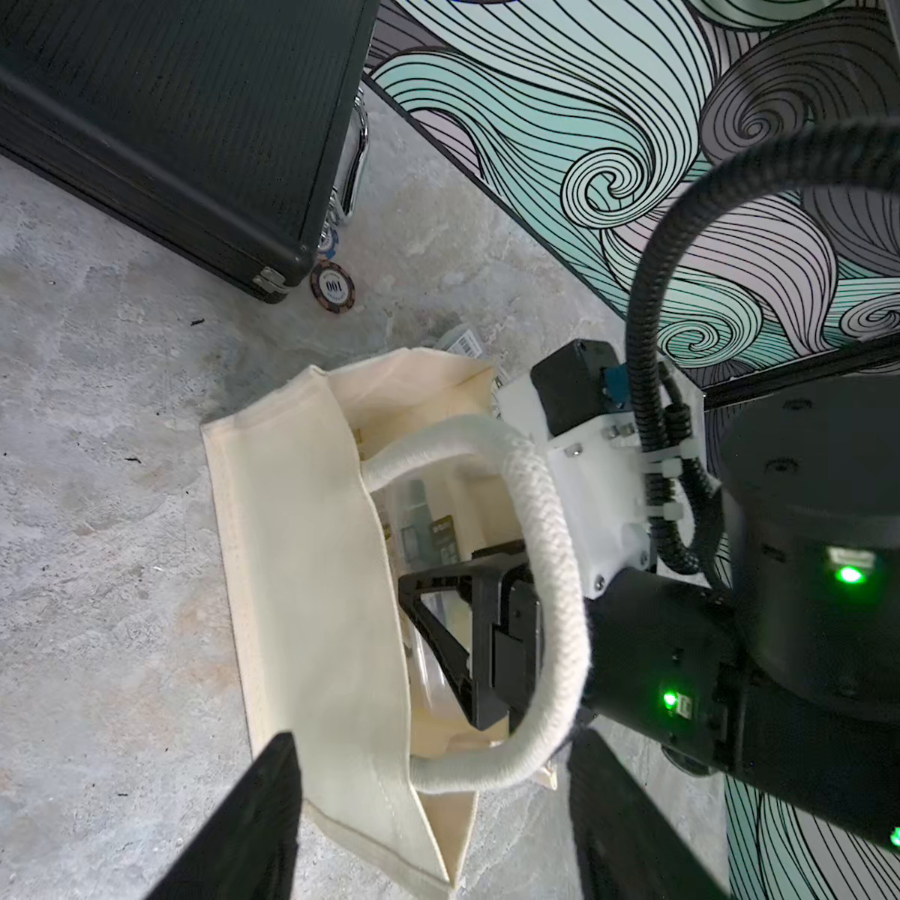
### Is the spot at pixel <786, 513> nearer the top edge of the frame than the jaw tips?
Yes.

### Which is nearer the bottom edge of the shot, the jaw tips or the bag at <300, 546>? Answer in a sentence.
The jaw tips are nearer the bottom of the shot than the bag at <300, 546>.

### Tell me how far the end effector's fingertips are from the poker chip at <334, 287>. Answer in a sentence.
The gap from the gripper tips to the poker chip at <334, 287> is around 15.0 inches.

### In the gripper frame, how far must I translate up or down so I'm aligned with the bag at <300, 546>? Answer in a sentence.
The gripper's vertical error to the bag at <300, 546>, expressed in its own frame, is 2.9 inches down.

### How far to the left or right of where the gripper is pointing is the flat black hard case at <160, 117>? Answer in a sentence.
The side-to-side move that centers the gripper on the flat black hard case at <160, 117> is 6.2 inches to the left.

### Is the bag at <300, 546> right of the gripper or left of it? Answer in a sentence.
The side of the gripper that the bag at <300, 546> is on is the left.

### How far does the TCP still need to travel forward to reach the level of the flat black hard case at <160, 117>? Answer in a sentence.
The remaining forward travel before the fingers are even with the flat black hard case at <160, 117> is 11.0 inches.

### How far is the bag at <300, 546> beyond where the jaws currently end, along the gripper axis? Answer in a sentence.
Ignoring sideways offset, the bag at <300, 546> is ahead of the fingertips along the gripper's pointing direction by 6.3 inches.

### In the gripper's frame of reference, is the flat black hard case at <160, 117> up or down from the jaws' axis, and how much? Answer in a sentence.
The up/down offset of the flat black hard case at <160, 117> from the tool axis, in the tool frame, is 4.8 inches up.

